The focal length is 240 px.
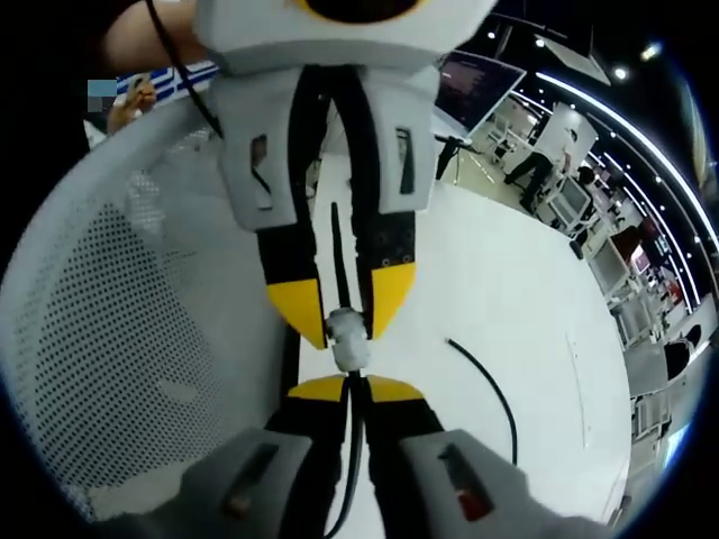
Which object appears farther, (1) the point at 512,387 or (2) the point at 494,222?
(2) the point at 494,222

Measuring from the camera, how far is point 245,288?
267 millimetres

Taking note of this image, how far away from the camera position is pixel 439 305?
33.1 centimetres

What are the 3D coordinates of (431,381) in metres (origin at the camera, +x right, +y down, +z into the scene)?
(0.089, 0.134, 0.260)

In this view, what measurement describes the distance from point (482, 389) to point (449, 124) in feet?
1.861

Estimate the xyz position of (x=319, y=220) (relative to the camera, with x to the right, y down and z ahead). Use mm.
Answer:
(-63, -82, 367)

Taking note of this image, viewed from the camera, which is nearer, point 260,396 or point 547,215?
point 260,396

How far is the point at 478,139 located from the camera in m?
3.846

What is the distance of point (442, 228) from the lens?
448mm

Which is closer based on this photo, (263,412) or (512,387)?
(263,412)

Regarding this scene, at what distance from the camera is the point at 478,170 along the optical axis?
10.203 ft

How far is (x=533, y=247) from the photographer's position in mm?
550

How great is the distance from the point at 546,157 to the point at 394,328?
3781mm

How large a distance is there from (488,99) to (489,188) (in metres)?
2.947

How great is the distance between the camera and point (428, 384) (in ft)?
0.841

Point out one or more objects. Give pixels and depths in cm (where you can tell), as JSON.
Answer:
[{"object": "black cable", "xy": [356, 450]}, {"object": "gland", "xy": [346, 340], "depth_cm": 10.9}]

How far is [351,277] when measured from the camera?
0.319 meters

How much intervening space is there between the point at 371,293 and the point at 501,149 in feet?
16.562
